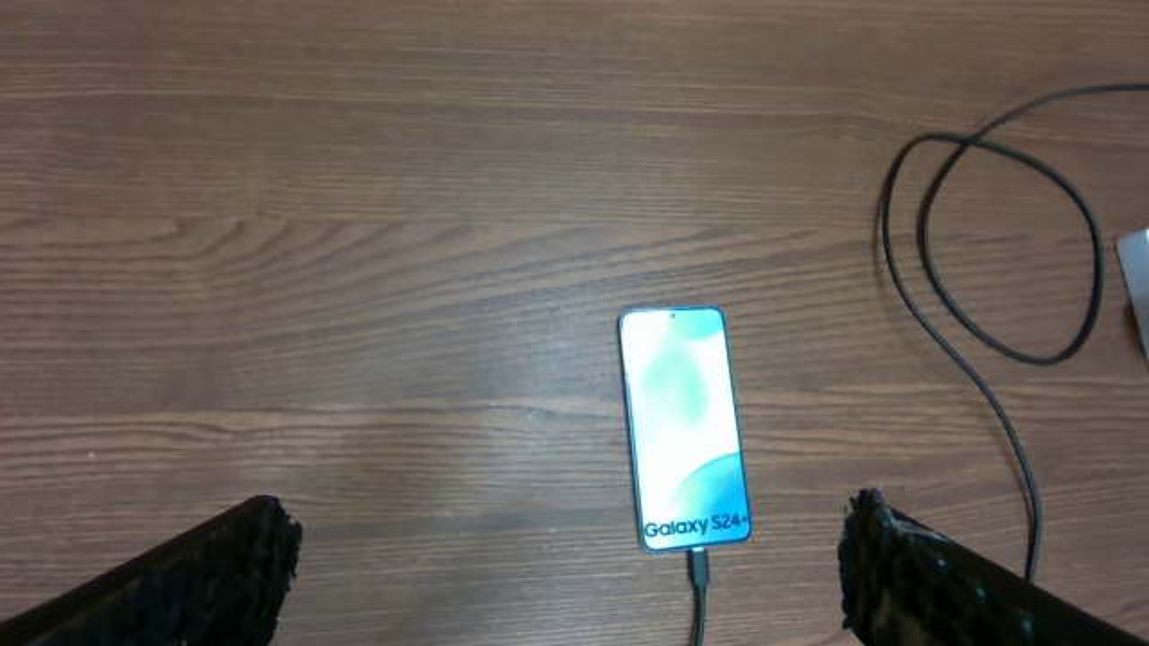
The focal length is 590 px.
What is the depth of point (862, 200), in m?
0.459
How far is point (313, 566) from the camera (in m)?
0.343
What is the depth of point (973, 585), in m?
0.068
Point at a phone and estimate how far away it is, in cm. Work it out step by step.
Pixel: (692, 496)
Endpoints: (671, 309), (697, 546)
Span in pixels = sqrt((697 - 671)^2 + (546 - 309)^2) = 238 px
Physical span: about 15.7 cm
Distance from the camera = focal length * physical span / span in pixels = 590 * 15.7 / 238 = 38.9 cm
